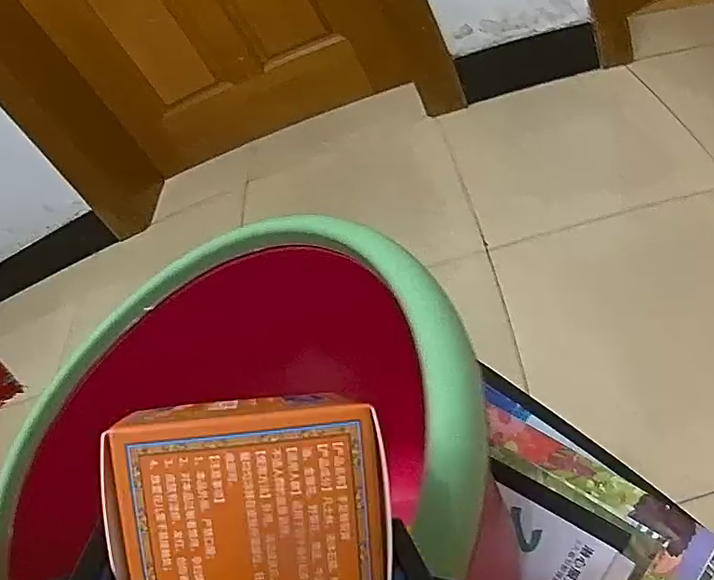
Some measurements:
1. Using depth, how far is the surface at (692,463) from the surface at (579,423)? In centimeters, please.
16.7
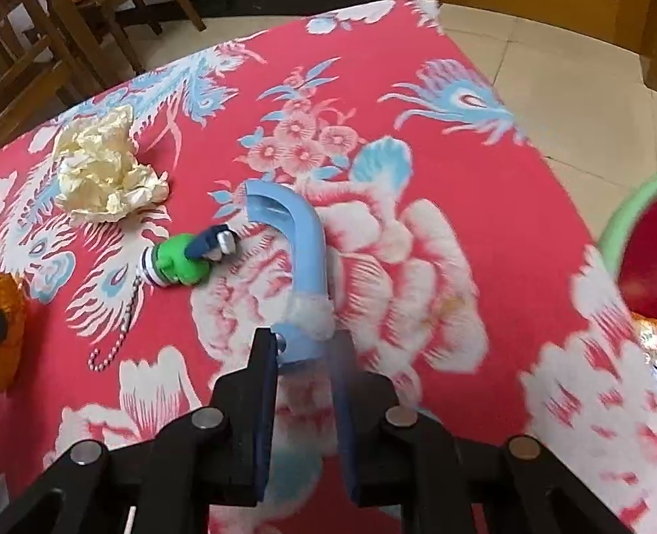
2. Using depth, how far is the surface at (426,42) from the surface at (17,145)? In centimeters, please.
37.9
